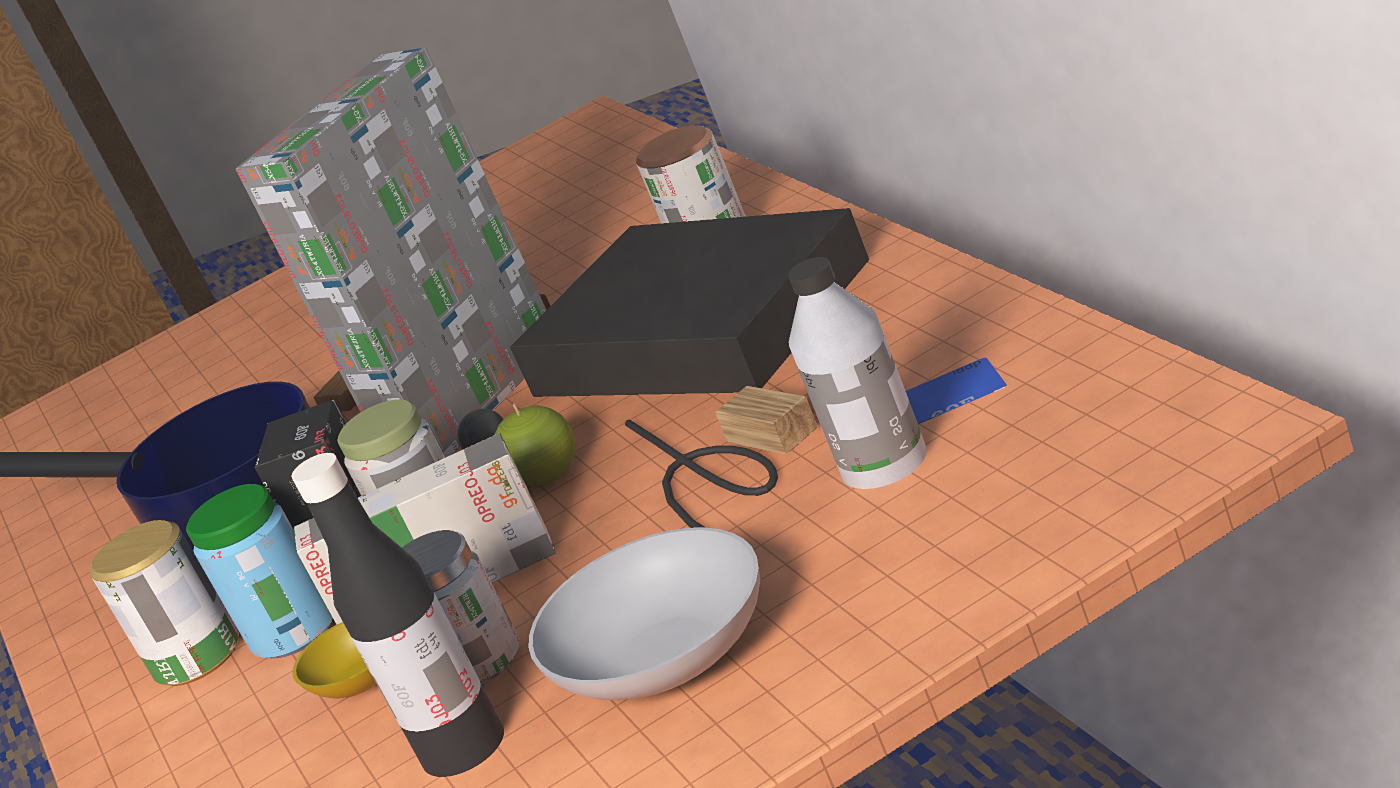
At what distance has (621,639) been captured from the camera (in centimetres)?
148.3

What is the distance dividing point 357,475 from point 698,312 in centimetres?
31.8

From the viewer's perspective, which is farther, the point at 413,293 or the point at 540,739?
the point at 413,293

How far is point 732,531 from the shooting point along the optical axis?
156.0 centimetres

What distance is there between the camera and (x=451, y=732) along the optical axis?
4.624 ft

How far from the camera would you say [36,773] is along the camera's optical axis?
3361 millimetres

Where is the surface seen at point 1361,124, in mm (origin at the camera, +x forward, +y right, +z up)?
(1435, 438, 178)

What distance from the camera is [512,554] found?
1617 mm

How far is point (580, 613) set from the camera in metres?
1.493

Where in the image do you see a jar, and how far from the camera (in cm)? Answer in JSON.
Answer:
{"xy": [258, 571], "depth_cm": 160.2}

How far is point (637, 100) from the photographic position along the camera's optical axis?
5.019 meters

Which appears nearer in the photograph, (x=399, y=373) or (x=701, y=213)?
(x=399, y=373)

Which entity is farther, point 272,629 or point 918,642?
point 272,629

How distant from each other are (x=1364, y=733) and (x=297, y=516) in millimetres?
942

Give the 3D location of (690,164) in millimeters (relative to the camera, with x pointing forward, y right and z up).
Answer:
(1929, -8, 204)

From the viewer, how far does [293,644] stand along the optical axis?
1.631 metres

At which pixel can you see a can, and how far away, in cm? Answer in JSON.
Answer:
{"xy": [165, 602], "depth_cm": 162.7}

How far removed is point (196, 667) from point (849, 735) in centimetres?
58.6

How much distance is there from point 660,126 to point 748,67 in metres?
0.132
